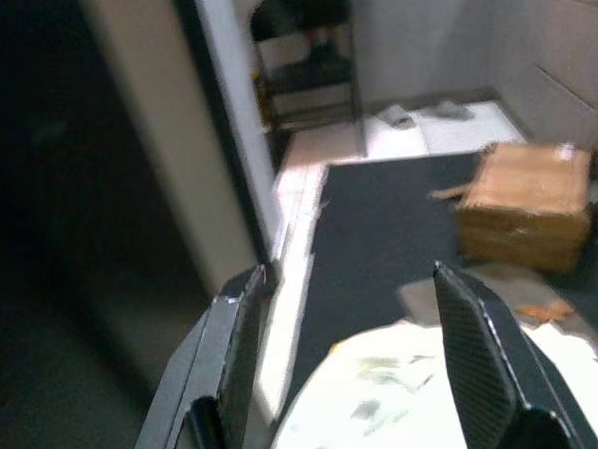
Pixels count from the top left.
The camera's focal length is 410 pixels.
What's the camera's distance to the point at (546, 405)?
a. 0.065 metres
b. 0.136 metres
a. 0.065 metres

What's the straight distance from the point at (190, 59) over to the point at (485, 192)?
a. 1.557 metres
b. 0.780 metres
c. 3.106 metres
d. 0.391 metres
b. 0.780 metres

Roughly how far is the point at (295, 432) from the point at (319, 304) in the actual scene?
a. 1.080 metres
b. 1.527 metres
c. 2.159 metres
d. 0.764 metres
d. 0.764 metres

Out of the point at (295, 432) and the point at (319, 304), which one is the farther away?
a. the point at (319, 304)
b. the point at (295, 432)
a. the point at (319, 304)

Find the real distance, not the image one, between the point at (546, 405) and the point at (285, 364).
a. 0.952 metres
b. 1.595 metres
a. 0.952 metres

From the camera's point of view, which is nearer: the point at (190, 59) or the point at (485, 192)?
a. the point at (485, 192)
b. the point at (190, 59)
b. the point at (190, 59)

